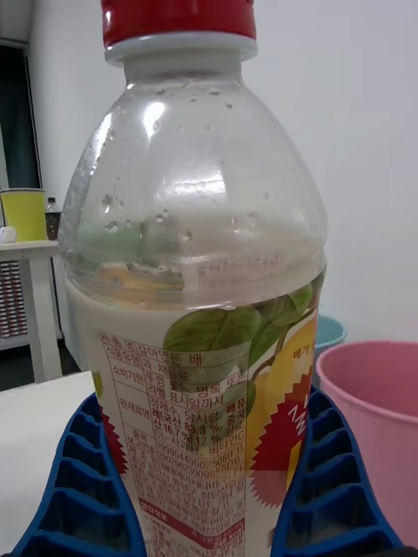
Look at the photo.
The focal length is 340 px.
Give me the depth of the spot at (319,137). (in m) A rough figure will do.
The depth is 0.53 metres.
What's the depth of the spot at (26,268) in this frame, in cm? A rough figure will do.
About 154 centimetres.
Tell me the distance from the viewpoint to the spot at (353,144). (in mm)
That's 486 millimetres.
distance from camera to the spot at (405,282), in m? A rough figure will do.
About 0.45 metres from the camera.
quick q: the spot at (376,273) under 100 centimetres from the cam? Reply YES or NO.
YES.
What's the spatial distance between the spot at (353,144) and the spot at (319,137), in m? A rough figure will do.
I'd say 0.06 metres.
